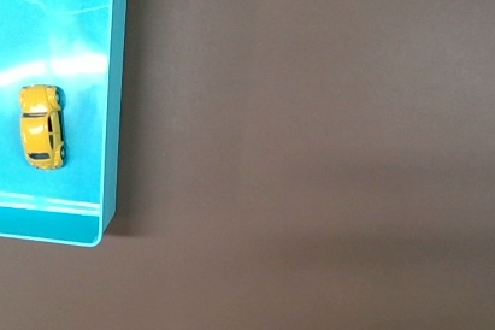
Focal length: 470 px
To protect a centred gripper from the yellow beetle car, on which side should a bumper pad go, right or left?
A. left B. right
A.
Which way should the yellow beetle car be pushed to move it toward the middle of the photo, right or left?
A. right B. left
A.
